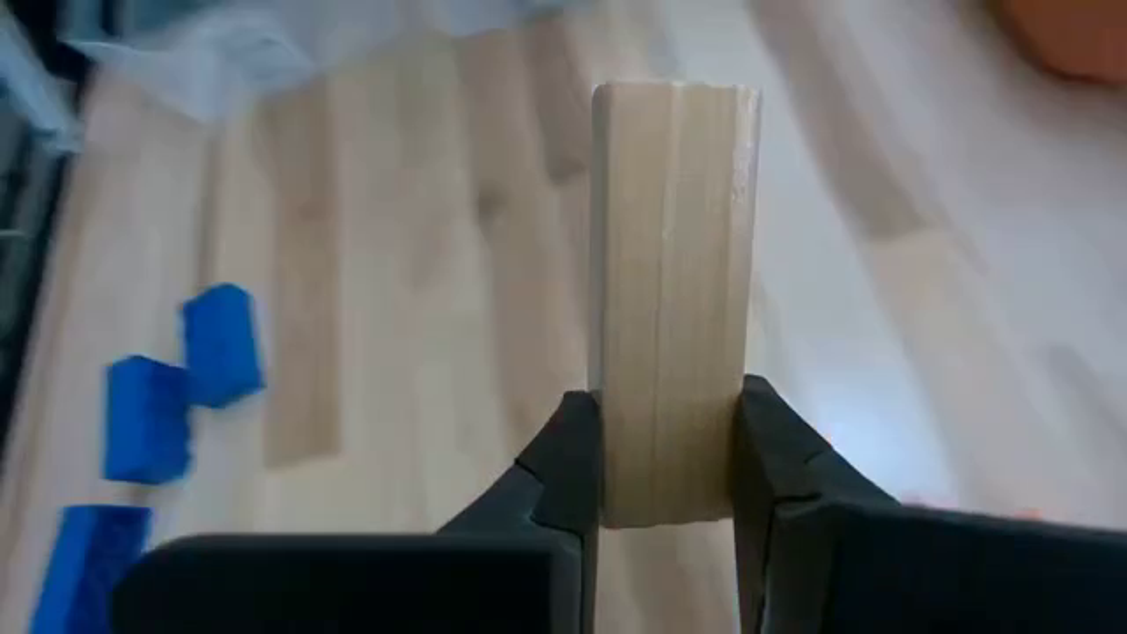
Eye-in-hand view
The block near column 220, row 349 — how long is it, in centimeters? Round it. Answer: In the real world, the longest dimension of the block near column 220, row 349 is about 7 cm.
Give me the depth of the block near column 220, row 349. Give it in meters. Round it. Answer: The range from the camera to the block near column 220, row 349 is 0.30 m.
